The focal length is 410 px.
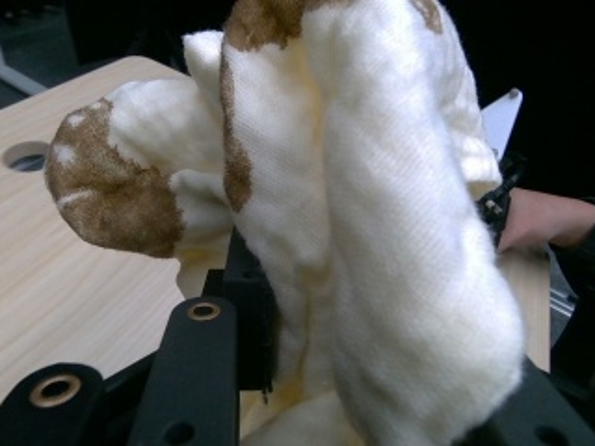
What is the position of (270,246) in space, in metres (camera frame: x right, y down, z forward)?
(-0.005, 0.005, 0.080)

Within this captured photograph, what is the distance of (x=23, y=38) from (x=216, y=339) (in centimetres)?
221.9

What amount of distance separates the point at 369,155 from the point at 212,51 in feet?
0.160

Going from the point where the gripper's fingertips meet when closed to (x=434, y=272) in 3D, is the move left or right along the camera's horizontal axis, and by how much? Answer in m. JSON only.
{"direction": "right", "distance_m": 0.017}

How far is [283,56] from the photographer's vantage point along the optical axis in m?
0.076

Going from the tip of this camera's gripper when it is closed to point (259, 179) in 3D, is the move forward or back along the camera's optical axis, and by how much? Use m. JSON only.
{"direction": "back", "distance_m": 0.037}

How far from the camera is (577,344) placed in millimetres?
523

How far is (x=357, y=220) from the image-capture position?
0.063 meters

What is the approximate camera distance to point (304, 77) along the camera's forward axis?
75mm

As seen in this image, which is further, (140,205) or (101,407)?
(140,205)

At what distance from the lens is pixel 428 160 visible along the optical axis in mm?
61

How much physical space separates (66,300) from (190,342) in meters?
0.281

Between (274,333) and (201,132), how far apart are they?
0.050 m

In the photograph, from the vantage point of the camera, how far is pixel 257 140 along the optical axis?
0.076 metres

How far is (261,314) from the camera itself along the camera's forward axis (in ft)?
0.267

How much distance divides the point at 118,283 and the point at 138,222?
0.248m

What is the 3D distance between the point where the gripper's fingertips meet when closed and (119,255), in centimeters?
26.7

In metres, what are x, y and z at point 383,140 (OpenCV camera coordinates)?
(0.013, -0.012, 0.062)

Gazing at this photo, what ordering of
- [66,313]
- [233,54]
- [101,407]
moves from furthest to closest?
1. [66,313]
2. [233,54]
3. [101,407]

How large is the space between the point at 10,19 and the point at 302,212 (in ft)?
7.823

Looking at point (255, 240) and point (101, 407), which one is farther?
point (255, 240)

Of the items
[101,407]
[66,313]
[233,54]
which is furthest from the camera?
[66,313]

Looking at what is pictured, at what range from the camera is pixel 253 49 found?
3.03 inches

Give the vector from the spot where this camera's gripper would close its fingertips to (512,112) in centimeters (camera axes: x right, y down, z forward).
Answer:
(15.7, -9.0, 19.5)

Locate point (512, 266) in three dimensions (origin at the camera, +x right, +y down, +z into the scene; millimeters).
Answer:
(226, 46, 440)

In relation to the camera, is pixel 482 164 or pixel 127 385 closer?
pixel 127 385

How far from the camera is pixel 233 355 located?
0.063 m
